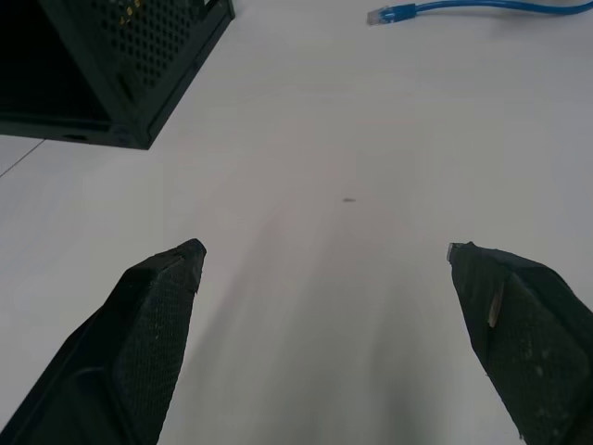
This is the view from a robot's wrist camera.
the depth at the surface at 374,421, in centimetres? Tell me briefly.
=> Relative to the camera, the surface at 374,421 sits at a depth of 13.3 centimetres.
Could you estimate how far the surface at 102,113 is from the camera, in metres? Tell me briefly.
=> The depth of the surface at 102,113 is 0.232 metres.
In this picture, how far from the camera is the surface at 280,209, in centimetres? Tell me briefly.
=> From where the picture was taken, the surface at 280,209 is about 20.2 centimetres away.
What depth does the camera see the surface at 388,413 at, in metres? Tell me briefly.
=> From the viewpoint of this photo, the surface at 388,413 is 0.134 metres away.
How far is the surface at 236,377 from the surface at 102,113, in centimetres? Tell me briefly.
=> Between the surface at 236,377 and the surface at 102,113, the distance is 18.7 centimetres.
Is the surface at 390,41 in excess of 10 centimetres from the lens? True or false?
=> true
